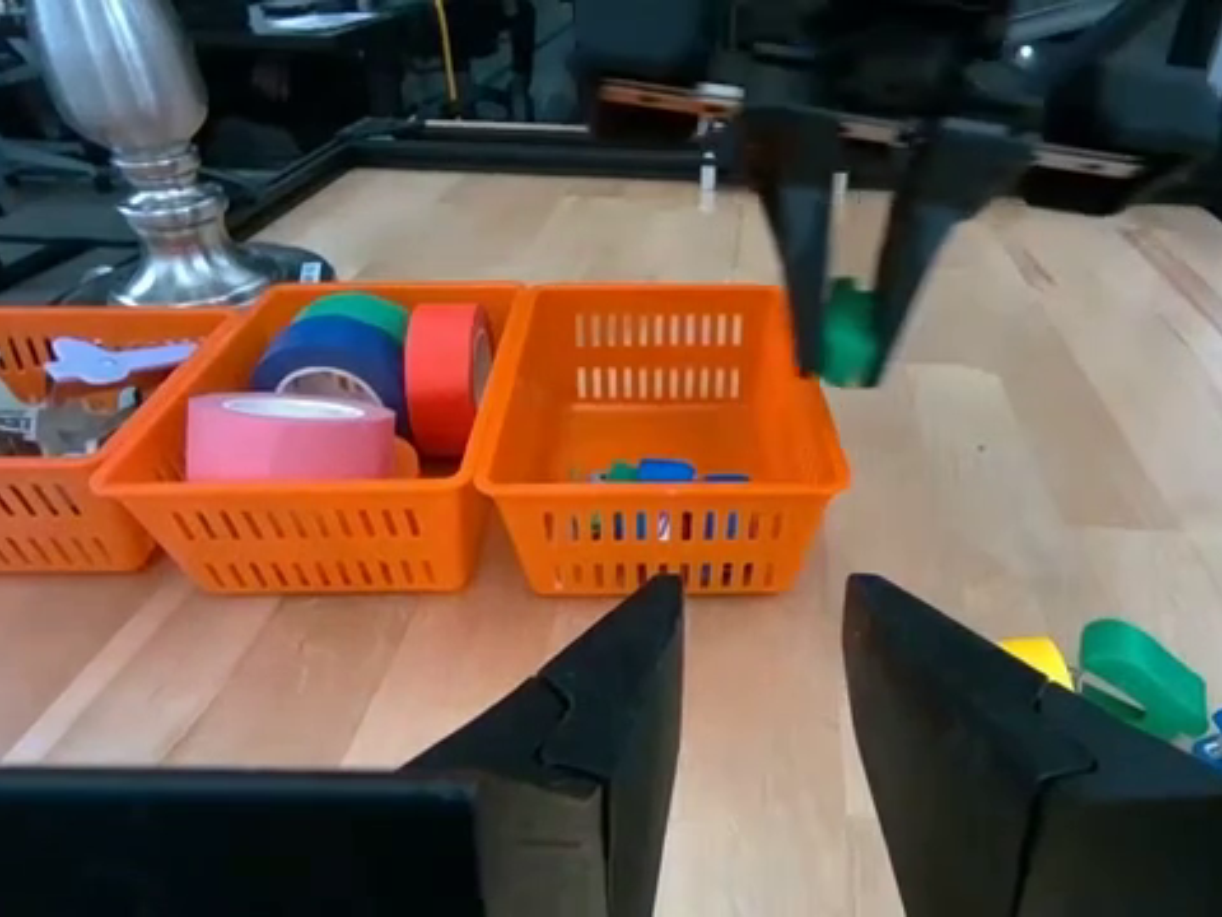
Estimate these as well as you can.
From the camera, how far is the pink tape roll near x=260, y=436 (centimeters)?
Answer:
26.1 centimetres
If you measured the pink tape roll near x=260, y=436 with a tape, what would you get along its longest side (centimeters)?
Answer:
6.5 centimetres
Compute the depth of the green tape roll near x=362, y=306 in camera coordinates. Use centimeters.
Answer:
34.0 centimetres
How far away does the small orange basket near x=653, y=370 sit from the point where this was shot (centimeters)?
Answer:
38.9 centimetres
